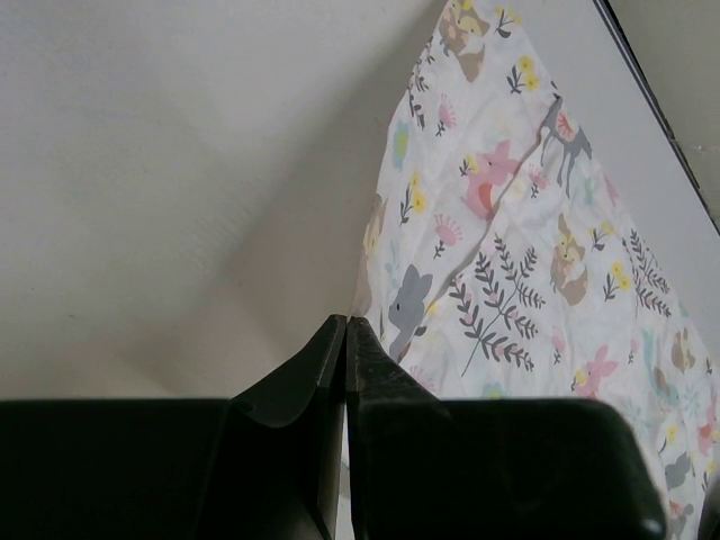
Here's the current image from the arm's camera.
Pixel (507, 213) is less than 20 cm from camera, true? No
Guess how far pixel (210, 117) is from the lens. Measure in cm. Around 21.3 cm
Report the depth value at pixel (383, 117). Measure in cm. Around 26.8 cm
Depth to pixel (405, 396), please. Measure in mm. Around 80 mm
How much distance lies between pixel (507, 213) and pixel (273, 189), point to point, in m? Around 0.179 m
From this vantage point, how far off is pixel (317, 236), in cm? Around 23.9 cm
